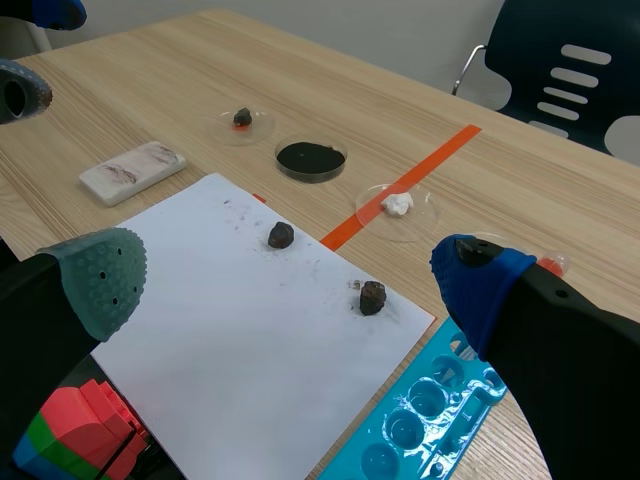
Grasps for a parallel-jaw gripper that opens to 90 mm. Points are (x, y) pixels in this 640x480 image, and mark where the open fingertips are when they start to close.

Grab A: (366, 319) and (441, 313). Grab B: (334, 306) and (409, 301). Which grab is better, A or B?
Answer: B

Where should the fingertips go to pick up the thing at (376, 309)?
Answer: [[347, 300], [396, 301]]

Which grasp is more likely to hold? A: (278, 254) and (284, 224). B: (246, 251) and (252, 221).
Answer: A

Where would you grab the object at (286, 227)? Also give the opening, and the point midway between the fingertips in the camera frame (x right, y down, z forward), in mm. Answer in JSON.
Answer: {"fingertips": [[258, 240], [304, 237]], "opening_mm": 46, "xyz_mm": [-45, 1, 390]}

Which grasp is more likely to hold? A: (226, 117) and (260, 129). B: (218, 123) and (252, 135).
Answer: A

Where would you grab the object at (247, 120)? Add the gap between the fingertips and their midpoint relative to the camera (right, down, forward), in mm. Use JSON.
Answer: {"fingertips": [[230, 117], [256, 129]], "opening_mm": 50, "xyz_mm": [-113, -156, 533]}

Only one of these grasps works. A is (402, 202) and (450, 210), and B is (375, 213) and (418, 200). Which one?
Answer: B

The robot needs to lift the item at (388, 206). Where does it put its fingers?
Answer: [[372, 202], [420, 212]]

